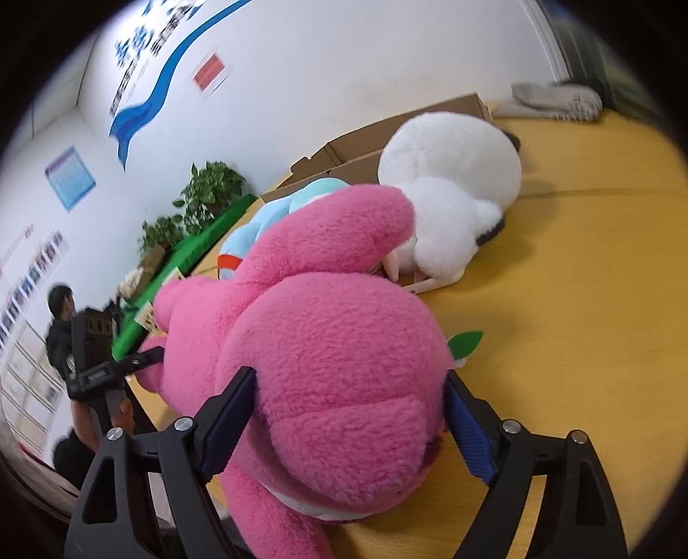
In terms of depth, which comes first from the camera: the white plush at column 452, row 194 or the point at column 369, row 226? Comparing the white plush at column 452, row 194 with the point at column 369, row 226, the nearer to the camera is the point at column 369, row 226.
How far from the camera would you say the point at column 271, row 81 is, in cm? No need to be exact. The z-distance from the camera to the point at column 271, row 81 is 87 cm.
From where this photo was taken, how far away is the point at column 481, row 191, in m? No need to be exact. The point at column 481, row 191 lies at roughly 0.20 m from the camera.
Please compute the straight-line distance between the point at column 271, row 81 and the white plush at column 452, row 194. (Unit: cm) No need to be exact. Taking depth into account, the point at column 271, row 81 and the white plush at column 452, row 194 are 120 cm apart.
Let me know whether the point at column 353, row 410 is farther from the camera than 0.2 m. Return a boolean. false
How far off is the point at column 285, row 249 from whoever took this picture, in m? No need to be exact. From where the picture was taken, the point at column 285, row 249 is about 0.12 m away.
